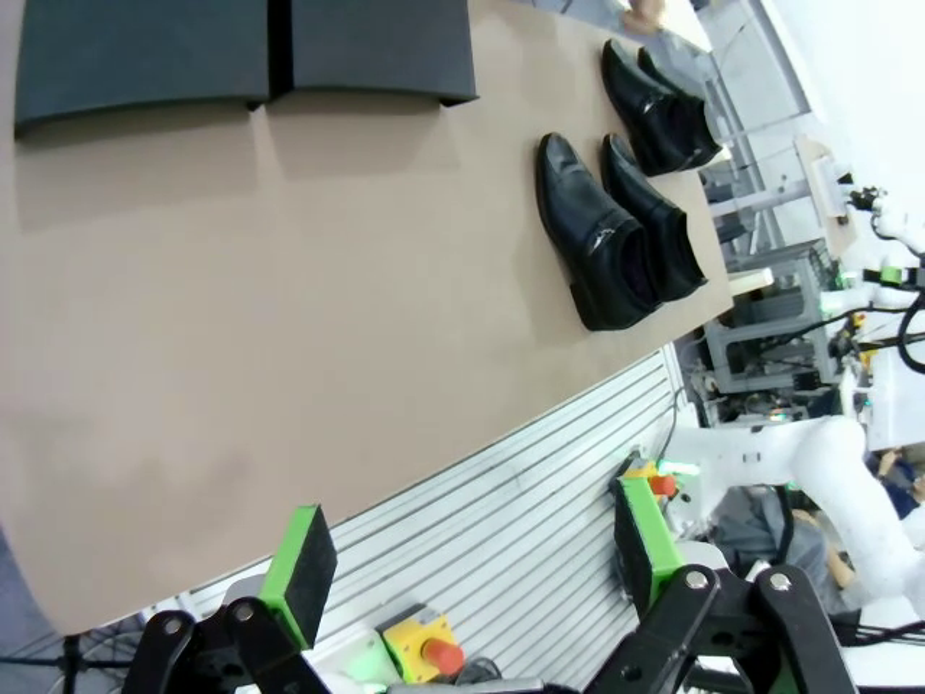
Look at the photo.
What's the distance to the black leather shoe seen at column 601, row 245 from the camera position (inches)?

~24.2 in

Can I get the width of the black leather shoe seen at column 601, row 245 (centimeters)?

~10.2 cm

